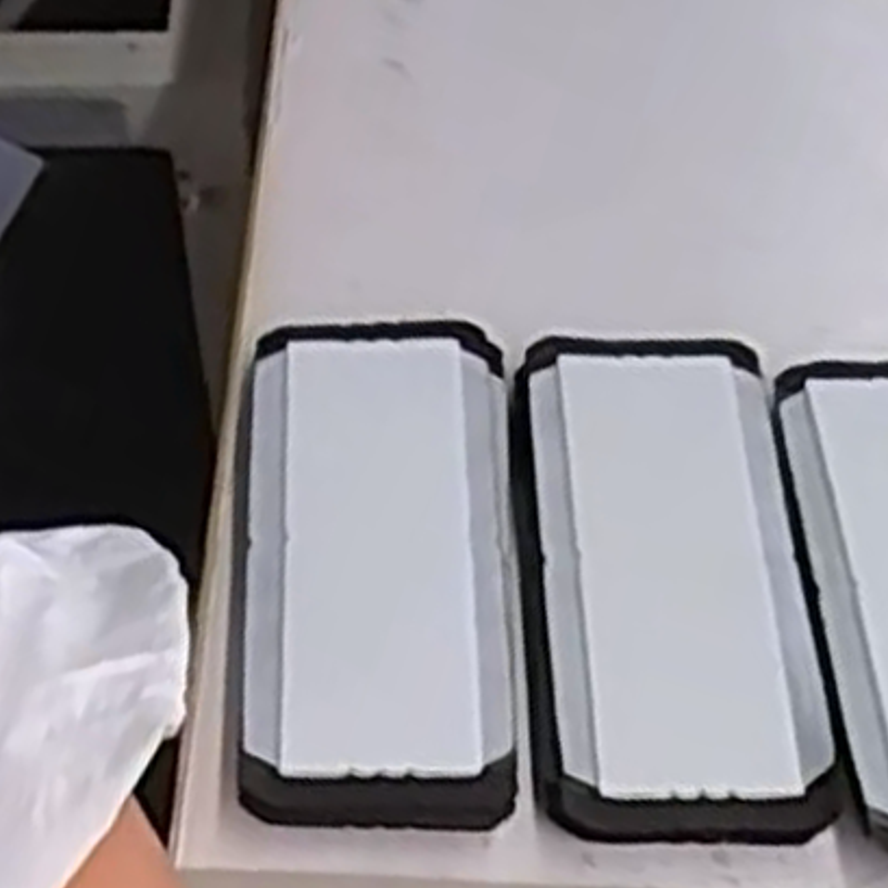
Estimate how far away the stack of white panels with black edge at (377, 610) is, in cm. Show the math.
Opposite edges: (377, 326), (374, 826)
Real size ≈ 14.1 cm
Size in pixels = √((377 − 374)² + (826 − 326)²) = 500 px
Focal length ≈ 1720 px
Distance = focal length × real size ÷ size in pixels = 1720 × 14.1 ÷ 500 = 48.5 cm
